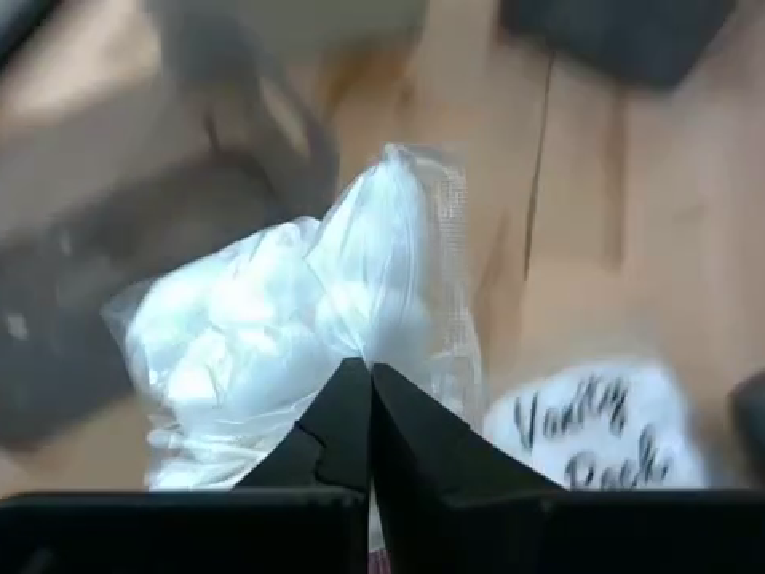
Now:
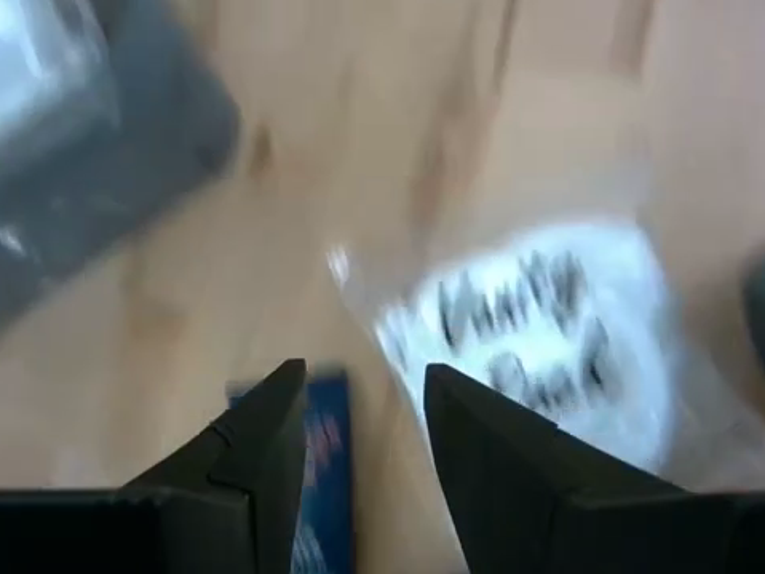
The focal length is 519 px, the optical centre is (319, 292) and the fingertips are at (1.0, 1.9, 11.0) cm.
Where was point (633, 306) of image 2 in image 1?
[668, 419]
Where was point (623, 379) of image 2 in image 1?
[667, 472]
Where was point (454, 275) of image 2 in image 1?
[526, 393]
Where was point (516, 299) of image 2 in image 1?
[577, 412]
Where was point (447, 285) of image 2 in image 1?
[522, 400]
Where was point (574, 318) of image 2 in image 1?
[626, 427]
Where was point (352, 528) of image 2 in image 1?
out of view
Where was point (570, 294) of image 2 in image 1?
[623, 409]
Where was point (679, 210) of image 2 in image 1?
[674, 355]
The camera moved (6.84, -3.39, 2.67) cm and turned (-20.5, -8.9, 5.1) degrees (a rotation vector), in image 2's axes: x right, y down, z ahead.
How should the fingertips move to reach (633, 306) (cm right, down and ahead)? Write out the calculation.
Same point in image 1: (668, 419)
Lens distortion: small
Without the rotation = (668, 419) rotated by (20.5, 8.9, -5.1) degrees = (797, 195)
Disparity in x = 797 − 633 = 164 px
Pixels from centre = 797 − 319 = 478 px
Depth = (focal length × move right − pixels from centre × move ahead) / disparity = (519 × 6.84 − 478 × 2.67) / 164 = (3549.96 − 1276.26) / 164 = 2273.7 / 164 = 13.9 cm
Right of the camera = (x − centre x) × depth / focal length = (633 − 319) × 13.9 / 519 = 8.4 cm
Down from the camera = (y − centre y) × depth / focal length = (306 − 292) × 13.9 / 519 = 0.4 cm
Offset = (right, down, depth) − fingertips = (8.4, 0.4, 13.9) − (1.0, 1.9, 11.0) = (7.4, -1.5, 2.9) cm
Is that point where the fingertips would close? no
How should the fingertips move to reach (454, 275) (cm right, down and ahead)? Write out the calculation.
Same point in image 1: (526, 393)
Lens distortion: small
Without the rotation = (526, 393) rotated by (20.5, 8.9, -5.1) degrees = (628, 181)
Disparity in x = 628 − 454 = 174 px
Pixels from centre = 628 − 319 = 309 px
Depth = (focal length × move right − pixels from centre × move ahead) / disparity = (519 × 6.84 − 309 × 2.67) / 174 = (3549.96 − 825.03) / 174 = 2724.93 / 174 = 15.7 cm
Right of the camera = (x − centre x) × depth / focal length = (454 − 319) × 15.7 / 519 = 4.1 cm
Down from the camera = (y − centre y) × depth / focal length = (275 − 292) × 15.7 / 519 = -0.5 cm
Offset = (right, down, depth) − fingertips = (4.1, -0.5, 15.7) − (1.0, 1.9, 11.0) = (3.1, -2.4, 4.7) cm
Is that point where the fingertips would close? no
